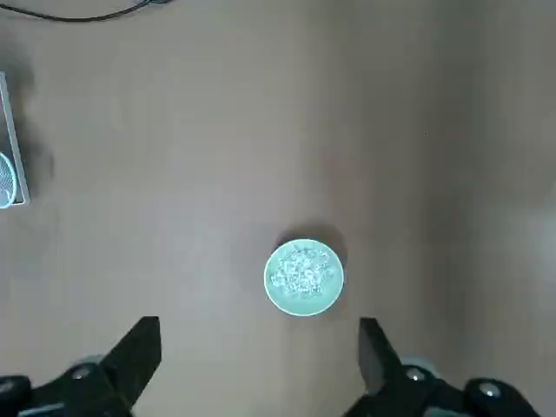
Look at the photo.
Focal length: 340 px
Q: I'd like the distance from the camera to the pale green bowl. [m]
A: about 0.60 m
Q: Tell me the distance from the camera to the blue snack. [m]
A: not found
Q: camera to the spot at (331,75) distance pls
[m]
A: about 0.58 m
